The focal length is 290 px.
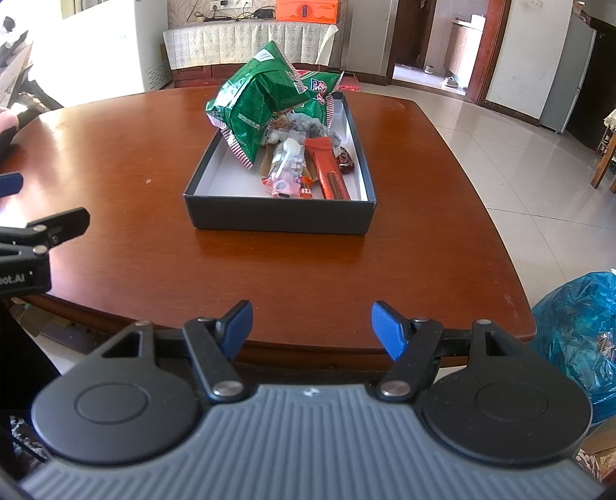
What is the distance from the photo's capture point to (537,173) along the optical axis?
4.735 ft

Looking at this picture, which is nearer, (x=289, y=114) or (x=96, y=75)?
(x=289, y=114)

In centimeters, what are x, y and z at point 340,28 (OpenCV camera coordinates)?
(20.4, -162.3, 178.8)

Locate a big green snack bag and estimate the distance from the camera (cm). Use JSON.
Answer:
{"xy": [257, 103], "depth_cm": 28.3}

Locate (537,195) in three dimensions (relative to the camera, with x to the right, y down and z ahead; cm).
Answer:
(126.7, -23.4, 124.7)

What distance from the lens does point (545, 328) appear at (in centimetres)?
53.8

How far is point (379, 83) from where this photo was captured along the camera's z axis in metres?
2.12

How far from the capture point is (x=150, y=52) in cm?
150.2

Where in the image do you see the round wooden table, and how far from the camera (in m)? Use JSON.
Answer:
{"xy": [135, 154], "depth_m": 0.366}

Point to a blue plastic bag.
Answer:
(578, 330)

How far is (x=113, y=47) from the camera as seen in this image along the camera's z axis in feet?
4.18

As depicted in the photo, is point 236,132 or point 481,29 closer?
point 236,132

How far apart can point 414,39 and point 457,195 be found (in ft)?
11.91

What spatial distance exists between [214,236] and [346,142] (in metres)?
0.23

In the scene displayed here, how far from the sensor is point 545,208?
1174mm

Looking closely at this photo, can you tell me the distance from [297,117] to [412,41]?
3641 millimetres

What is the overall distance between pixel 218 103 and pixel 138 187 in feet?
0.49

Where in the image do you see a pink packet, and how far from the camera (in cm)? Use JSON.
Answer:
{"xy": [285, 173], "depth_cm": 29.0}

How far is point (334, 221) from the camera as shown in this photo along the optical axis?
0.26m

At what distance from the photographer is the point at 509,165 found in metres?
1.43

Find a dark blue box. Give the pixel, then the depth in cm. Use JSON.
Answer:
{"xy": [281, 217], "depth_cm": 25.9}

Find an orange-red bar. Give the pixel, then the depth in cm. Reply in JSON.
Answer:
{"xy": [329, 169], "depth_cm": 31.4}

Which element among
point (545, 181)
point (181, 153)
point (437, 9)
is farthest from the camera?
point (437, 9)
